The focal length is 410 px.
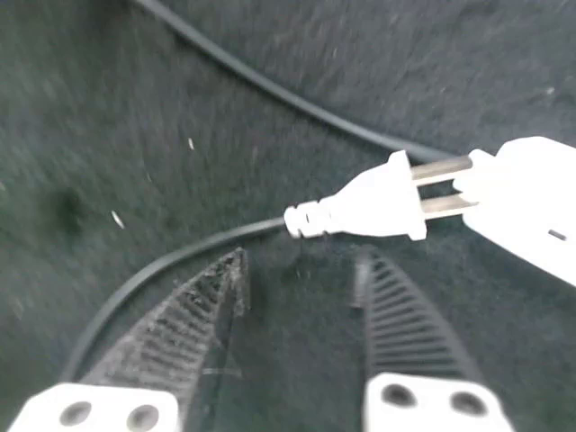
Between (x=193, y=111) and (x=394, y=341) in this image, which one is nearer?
(x=394, y=341)

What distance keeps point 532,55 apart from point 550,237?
51mm

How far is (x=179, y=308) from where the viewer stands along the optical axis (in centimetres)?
9.9

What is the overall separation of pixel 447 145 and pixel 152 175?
89 millimetres

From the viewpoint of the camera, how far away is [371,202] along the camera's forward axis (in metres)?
0.114

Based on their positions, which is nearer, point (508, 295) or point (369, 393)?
point (369, 393)

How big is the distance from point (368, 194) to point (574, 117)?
0.198 ft

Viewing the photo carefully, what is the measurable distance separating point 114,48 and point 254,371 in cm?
11.0

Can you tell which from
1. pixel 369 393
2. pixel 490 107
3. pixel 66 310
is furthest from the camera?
pixel 66 310

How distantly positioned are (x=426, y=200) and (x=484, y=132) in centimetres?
2.6

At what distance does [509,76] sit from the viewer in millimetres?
113

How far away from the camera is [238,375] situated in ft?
0.437

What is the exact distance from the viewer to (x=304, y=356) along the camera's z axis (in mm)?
130

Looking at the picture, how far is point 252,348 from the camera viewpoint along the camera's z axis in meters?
0.132

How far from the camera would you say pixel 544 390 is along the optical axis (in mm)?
122

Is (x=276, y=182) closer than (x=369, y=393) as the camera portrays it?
No

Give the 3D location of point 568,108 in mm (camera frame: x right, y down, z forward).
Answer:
(78, -28, 113)

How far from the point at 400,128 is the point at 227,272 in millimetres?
64

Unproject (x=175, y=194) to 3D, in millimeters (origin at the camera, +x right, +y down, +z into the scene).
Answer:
(-34, -5, 129)

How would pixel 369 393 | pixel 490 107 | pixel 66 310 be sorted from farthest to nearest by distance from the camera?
pixel 66 310 → pixel 490 107 → pixel 369 393

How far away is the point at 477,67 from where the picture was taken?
0.374 feet

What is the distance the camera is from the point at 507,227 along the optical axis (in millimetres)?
102

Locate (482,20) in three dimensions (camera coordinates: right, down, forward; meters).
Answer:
(0.055, -0.052, 0.113)
